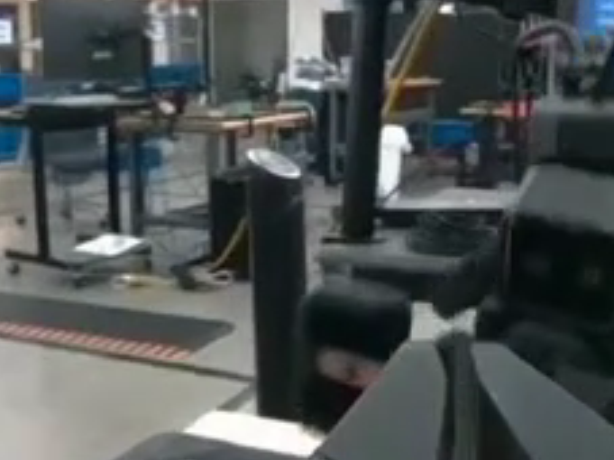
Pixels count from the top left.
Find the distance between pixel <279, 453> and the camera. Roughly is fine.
0.8 metres
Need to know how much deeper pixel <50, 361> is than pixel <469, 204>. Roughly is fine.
2.4 metres
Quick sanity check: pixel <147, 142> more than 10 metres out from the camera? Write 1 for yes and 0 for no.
0
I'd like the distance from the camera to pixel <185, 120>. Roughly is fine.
5.2 metres
